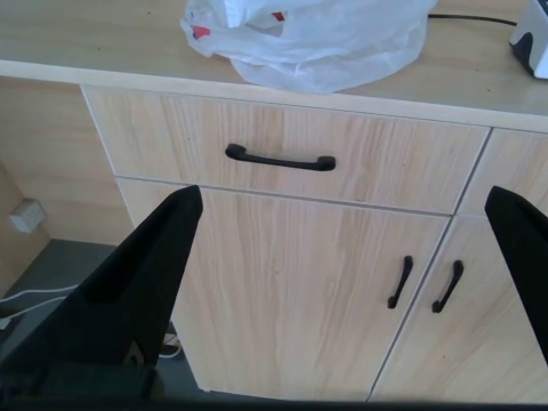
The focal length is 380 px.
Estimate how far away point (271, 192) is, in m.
0.497
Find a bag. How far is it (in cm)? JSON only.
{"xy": [313, 46], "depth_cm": 35.9}
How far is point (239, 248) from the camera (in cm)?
58.3
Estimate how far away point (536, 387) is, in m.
0.833
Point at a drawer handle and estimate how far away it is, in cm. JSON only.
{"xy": [323, 164], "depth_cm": 44.4}
